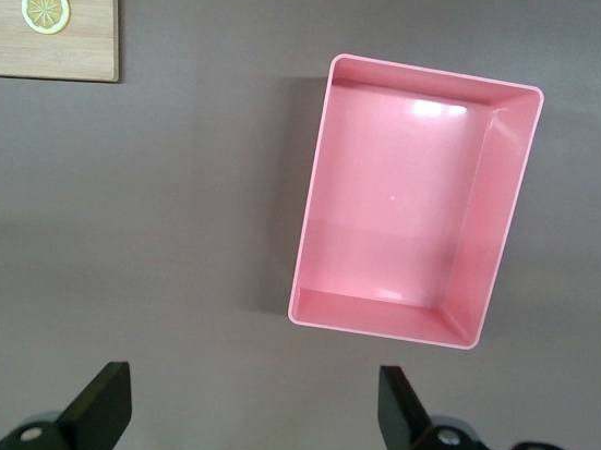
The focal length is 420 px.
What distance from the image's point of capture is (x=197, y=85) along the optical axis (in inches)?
21.94

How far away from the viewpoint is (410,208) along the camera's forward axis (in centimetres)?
59.8

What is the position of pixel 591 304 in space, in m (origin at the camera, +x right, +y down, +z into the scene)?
(0.429, 0.117, 0.633)

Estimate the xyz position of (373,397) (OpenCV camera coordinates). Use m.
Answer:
(0.113, 0.267, 0.659)

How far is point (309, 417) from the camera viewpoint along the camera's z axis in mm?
665

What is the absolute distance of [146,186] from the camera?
1.916 feet

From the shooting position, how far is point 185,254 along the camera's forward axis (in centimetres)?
60.5

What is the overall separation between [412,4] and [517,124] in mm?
203

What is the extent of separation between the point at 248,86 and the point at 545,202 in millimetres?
444

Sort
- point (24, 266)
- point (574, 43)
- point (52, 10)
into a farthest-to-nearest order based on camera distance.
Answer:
1. point (24, 266)
2. point (574, 43)
3. point (52, 10)

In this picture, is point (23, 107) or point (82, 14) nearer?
point (82, 14)

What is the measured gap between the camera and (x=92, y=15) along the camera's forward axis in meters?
0.522

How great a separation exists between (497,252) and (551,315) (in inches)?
8.07

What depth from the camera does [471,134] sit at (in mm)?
579

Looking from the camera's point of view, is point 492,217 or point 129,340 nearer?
point 492,217

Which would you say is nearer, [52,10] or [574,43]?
[52,10]

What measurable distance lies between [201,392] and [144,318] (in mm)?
147

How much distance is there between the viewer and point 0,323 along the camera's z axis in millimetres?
620

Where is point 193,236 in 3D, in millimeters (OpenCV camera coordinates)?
(-153, 17, 600)

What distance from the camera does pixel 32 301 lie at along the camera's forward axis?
0.615 metres

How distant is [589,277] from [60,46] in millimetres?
800

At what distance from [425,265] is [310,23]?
1.211ft

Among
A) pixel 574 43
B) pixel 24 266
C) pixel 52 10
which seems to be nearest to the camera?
pixel 52 10
